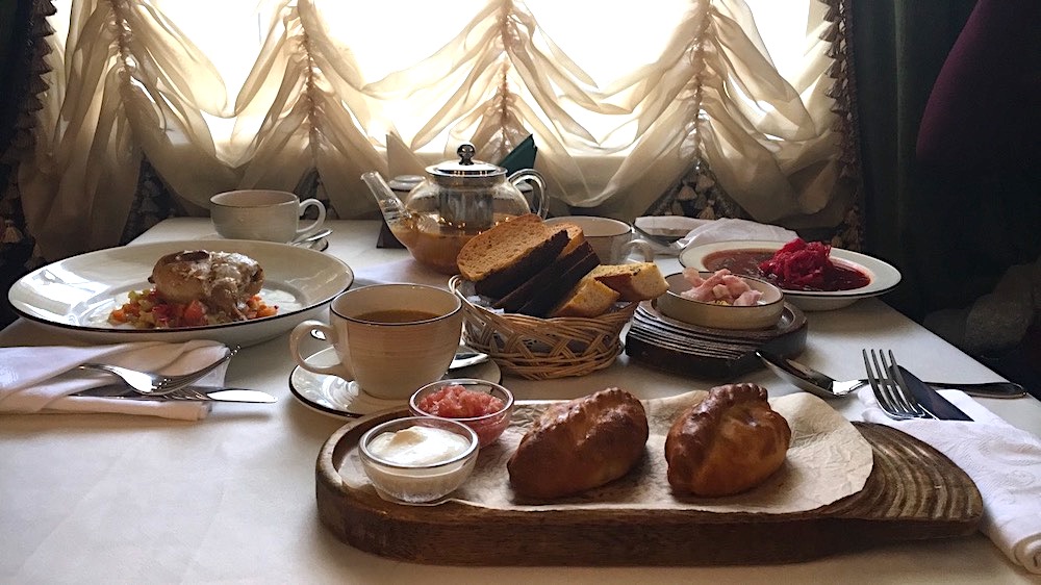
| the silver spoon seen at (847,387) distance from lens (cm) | 99 |
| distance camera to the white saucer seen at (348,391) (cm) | 97 |
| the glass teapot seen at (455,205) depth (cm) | 125 |
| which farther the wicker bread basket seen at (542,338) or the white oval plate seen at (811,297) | white oval plate |
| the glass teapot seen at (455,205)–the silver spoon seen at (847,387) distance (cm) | 43 |
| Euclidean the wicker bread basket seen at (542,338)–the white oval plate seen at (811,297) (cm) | 30 |
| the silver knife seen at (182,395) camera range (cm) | 96 |
